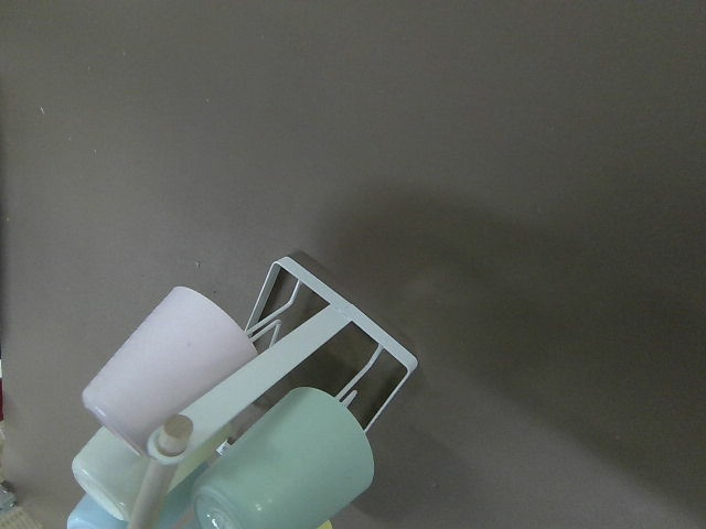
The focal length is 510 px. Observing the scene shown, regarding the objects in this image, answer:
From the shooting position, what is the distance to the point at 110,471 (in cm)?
31.4

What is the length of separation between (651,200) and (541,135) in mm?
65

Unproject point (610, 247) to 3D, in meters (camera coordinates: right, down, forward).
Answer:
(0.140, -0.011, 0.280)

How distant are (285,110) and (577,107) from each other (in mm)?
187

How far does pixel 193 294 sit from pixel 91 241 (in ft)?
0.871

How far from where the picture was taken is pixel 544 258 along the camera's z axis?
0.299m

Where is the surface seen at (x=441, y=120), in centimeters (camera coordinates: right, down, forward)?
(5.2, -8.7, 30.4)

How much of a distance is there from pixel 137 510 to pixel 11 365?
553 millimetres

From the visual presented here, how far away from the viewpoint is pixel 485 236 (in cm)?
31.2

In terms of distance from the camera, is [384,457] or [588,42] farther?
[384,457]

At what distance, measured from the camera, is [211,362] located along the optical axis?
29.7 centimetres

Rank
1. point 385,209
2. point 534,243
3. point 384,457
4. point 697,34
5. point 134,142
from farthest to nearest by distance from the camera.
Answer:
point 134,142 → point 384,457 → point 385,209 → point 534,243 → point 697,34

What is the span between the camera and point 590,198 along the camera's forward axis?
0.909ft

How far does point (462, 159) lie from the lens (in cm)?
30.4

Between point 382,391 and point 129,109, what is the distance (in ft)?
1.019

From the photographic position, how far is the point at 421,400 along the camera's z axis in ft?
1.226

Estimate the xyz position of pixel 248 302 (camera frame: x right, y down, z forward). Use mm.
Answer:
(-88, 29, 430)

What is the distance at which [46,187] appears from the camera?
1.713 feet

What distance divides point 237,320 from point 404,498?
0.201 m

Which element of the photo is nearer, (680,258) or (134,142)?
(680,258)

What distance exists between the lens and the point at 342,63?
1.059 feet

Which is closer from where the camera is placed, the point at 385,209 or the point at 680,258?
the point at 680,258

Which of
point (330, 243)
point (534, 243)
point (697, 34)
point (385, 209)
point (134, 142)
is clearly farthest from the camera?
point (134, 142)
